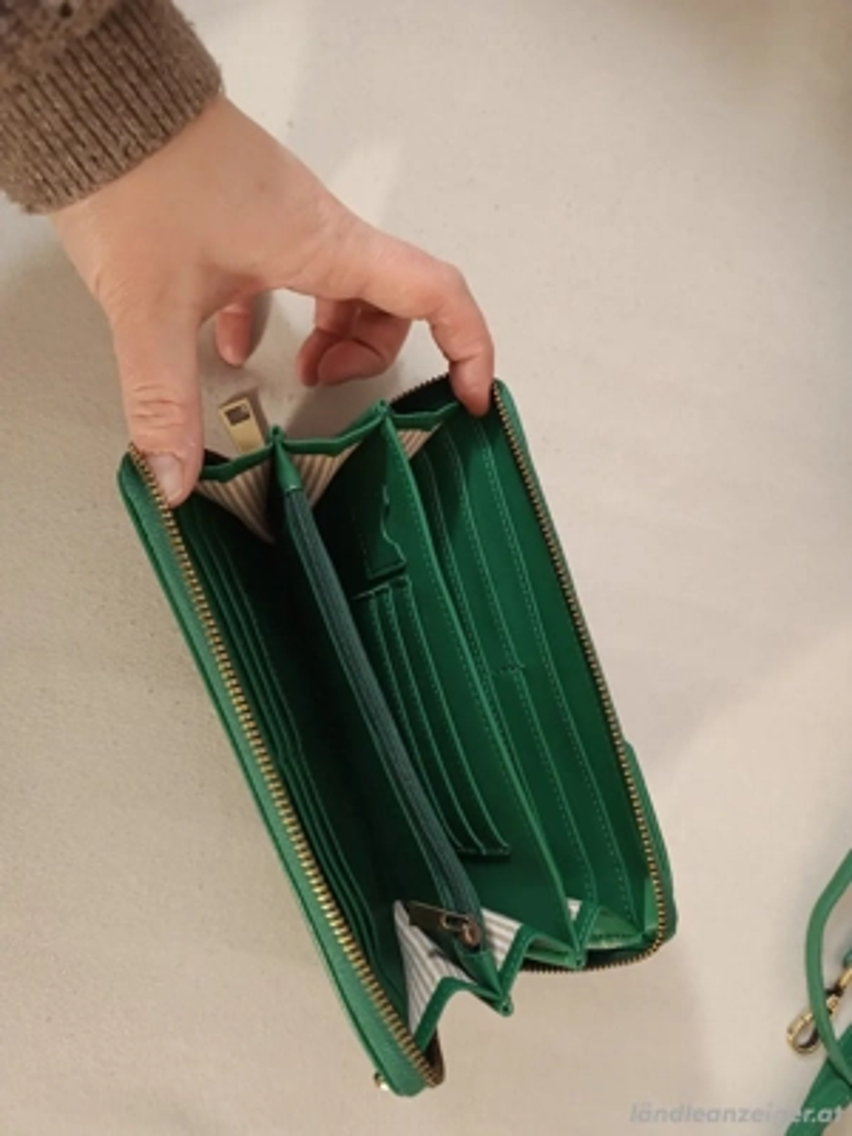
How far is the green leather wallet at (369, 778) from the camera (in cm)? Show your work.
Opposite edges: (128, 454), (409, 1098)
Physical span ≈ 24.9 cm
Span in pixels = √((409 - 128)² + (1098 - 454)²) = 703 px
Focal length ≈ 790 px
Distance = focal length · physical span / span in pixels = 790 · 24.9 / 703 = 28.0 cm
